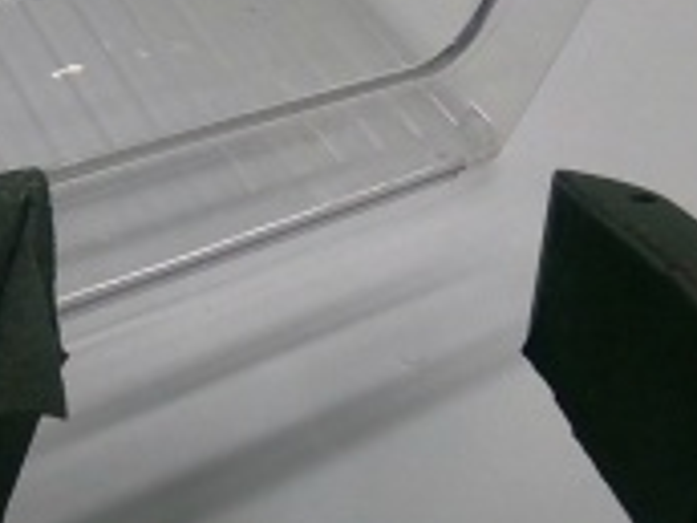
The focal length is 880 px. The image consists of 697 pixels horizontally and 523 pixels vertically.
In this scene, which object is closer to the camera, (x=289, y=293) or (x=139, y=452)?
(x=139, y=452)

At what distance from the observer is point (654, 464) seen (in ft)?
0.290

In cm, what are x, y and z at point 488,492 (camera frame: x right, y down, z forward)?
(2.3, 3.9, 14.8)

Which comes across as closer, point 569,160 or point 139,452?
point 139,452

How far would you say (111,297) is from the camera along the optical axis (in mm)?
148

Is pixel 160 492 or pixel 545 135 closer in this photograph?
pixel 160 492

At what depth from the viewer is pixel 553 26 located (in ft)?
0.539

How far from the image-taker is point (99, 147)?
0.166m

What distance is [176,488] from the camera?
13.2 centimetres

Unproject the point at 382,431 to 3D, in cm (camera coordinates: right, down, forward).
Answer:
(0.5, 2.9, 14.9)

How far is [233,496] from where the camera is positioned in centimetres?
13.4

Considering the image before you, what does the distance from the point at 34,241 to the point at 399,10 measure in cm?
14.7

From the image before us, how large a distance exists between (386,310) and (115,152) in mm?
60

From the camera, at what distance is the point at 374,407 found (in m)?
0.151

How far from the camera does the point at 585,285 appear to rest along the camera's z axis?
0.098m

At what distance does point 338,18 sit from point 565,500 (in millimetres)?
121
